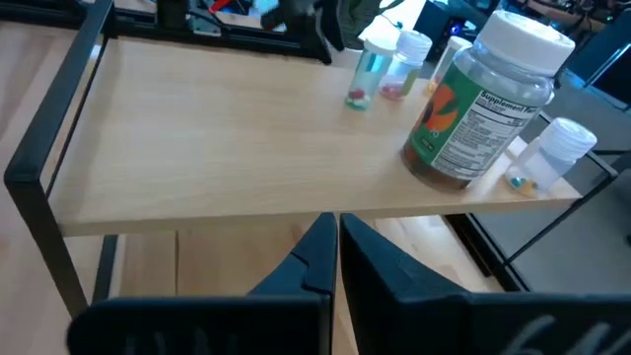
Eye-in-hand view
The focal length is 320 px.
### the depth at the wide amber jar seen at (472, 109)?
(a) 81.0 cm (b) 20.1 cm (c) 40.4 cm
b

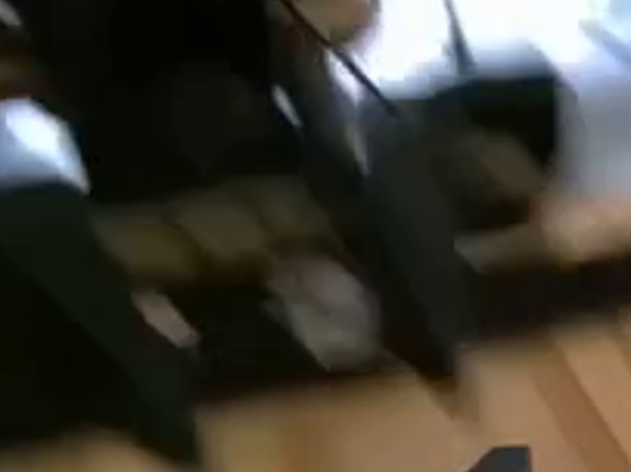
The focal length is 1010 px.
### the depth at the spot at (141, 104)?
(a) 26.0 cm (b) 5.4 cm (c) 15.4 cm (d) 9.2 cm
a

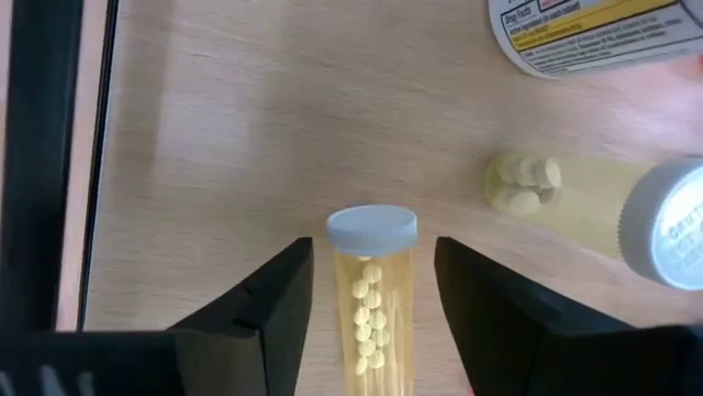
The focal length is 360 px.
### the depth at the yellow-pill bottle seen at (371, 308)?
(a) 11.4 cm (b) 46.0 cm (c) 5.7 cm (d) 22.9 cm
a

